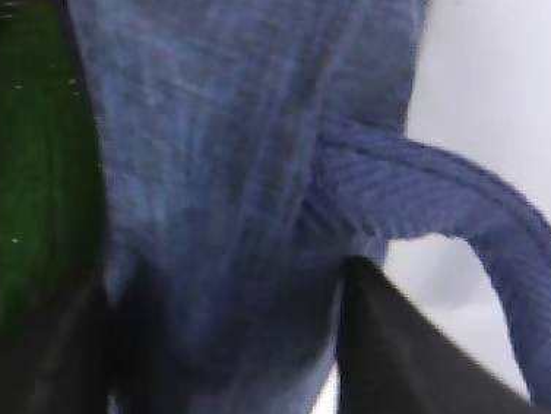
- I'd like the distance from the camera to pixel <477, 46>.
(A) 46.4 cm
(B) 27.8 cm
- B
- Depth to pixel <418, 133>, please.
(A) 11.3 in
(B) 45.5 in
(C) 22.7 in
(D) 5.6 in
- A
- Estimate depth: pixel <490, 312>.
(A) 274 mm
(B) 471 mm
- A
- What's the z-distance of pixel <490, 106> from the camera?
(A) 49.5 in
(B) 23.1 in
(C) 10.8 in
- C
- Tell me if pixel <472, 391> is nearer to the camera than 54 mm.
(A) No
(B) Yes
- A
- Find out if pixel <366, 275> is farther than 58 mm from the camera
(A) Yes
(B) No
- A
